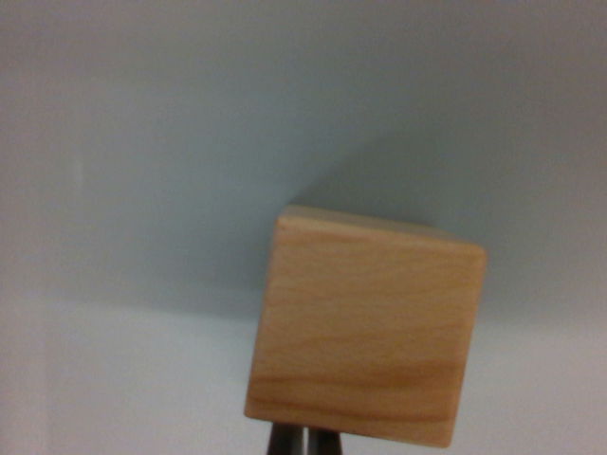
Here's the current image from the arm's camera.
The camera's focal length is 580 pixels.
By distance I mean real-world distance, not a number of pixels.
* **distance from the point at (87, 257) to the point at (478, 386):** 11 cm
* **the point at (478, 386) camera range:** 16 cm
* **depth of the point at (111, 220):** 15 cm
